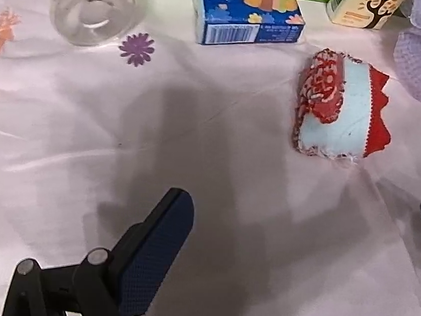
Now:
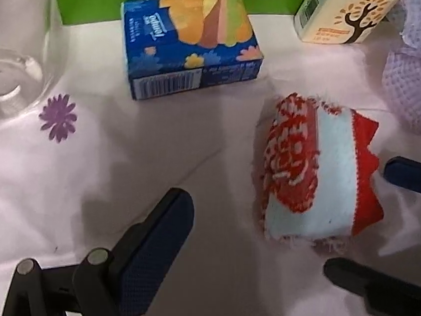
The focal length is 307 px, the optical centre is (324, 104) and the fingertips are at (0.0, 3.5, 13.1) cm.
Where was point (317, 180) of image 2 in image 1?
[342, 99]
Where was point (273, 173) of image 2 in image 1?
[309, 98]
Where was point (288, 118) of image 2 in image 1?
[323, 62]
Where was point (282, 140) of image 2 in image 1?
[317, 76]
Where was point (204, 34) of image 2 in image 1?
[262, 1]
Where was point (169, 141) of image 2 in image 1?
[228, 75]
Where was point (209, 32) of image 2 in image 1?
[266, 0]
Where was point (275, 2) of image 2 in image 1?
out of view
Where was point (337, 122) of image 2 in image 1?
[359, 67]
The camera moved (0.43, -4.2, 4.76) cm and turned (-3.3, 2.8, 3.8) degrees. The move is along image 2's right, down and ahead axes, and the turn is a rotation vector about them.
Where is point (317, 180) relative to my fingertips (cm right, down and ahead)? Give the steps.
Same point in image 1: (342, 99)
Lens distortion: small
Without the rotation = (342, 99) rotated by (3.3, -2.8, -3.8) degrees = (326, 81)
Parallax in y = 81 - 180 = -99 px
Pixels from centre = 81 - 104 = -23 px
Depth = (focal length * move down - pixels from centre * move ahead) / parallax = (307 * (-4.2) - (-23) * 4.76) / (-99) = (-1289.4 - (-109.48)) / (-99) = -1179.92 / (-99) = 11.9 cm
Right of the camera = (x - centre x) * depth / focal length = (317 - 324) * 11.9 / 307 = -0.3 cm
Down from the camera = (y - centre y) * depth / focal length = (180 - 104) * 11.9 / 307 = 2.9 cm
From the fingertips = (right, down, depth) - fingertips = (-0.3, 2.9, 11.9) - (0.0, 3.5, 13.1) = (-0.3, -0.6, -1.2) cm
Between the fingers? yes
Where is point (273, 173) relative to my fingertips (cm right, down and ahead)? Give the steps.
Same point in image 1: (309, 98)
Lens distortion: small
Without the rotation = (309, 98) rotated by (3.3, -2.8, -3.8) degrees = (293, 82)
Parallax in y = 82 - 173 = -91 px
Pixels from centre = 82 - 104 = -22 px
Depth = (focal length * move down - pixels from centre * move ahead) / parallax = (307 * (-4.2) - (-22) * 4.76) / (-91) = (-1289.4 - (-104.72)) / (-91) = -1184.68 / (-91) = 13.0 cm
Right of the camera = (x - centre x) * depth / focal length = (273 - 324) * 13.0 / 307 = -2.2 cm
Down from the camera = (y - centre y) * depth / focal length = (173 - 104) * 13.0 / 307 = 2.9 cm
From the fingertips = (right, down, depth) - fingertips = (-2.2, 2.9, 13.0) - (0.0, 3.5, 13.1) = (-2.2, -0.6, -0.1) cm
Between the fingers? maybe
